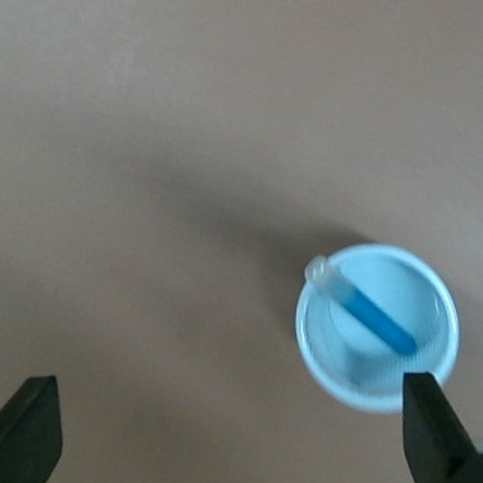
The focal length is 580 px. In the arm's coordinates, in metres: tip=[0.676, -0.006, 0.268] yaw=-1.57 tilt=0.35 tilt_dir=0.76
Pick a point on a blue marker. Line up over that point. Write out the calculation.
Blue marker: at (372, 316)
Where the gripper would land: (345, 300)
Error right in the picture ≈ 0.024 m
Error up in the picture ≈ -0.005 m
Picture right, in the arm's axes = (cos(yaw), sin(yaw)) = (cos(-1.57), sin(-1.57)) = (0.001, -1.000)
Picture up, in the arm's axes = (-sin(yaw), cos(yaw)) = (1.000, 0.001)
Move = error right × picture right + error up × picture up = 0.024 × (0.001, -1.000) + (-0.005) × (1.000, 0.001) = (-0.005, -0.024) m
New position = tip + move = (0.676, -0.006) + (-0.005, -0.024) = (0.671, -0.030) m
Distance to move = √((-0.005)² + (-0.024)²) = 0.025 m
Lined up before moving (within 0.02 m)? 0.025 ≥ 0.02, so no
